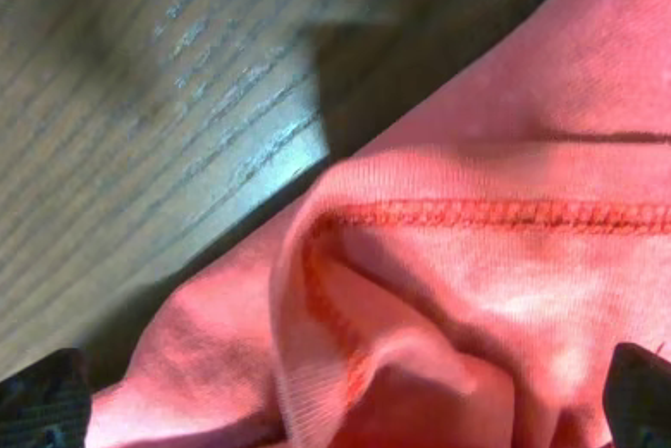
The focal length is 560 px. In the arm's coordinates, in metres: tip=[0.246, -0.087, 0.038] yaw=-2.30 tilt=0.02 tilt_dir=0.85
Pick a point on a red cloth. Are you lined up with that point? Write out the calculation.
Red cloth: pixel (601, 200)
Going straight down, the gripper lands at: (346, 286)
Error right in the image ~ 0.054 m
Error up in the image ~ 0.020 m
Image right, in the arm's axes = (cos(yaw), sin(yaw)) = (cos(-2.30), sin(-2.30)) = (-0.666, -0.746)
Image up, in the arm's axes = (-sin(yaw), cos(yaw)) = (0.746, -0.666)
Move = error right * image right + error up * image up = 0.054 * (-0.666, -0.746) + 0.020 * (0.746, -0.666) = (-0.021, -0.054) m
Target = tip + move = (0.246, -0.087) + (-0.021, -0.054) = (0.225, -0.141) m
Length of the move = sqrt((-0.021)**2 + (-0.054)**2) = 0.058 m
Lined up (within 0.02 m)? 0.058 >= 0.02, so no
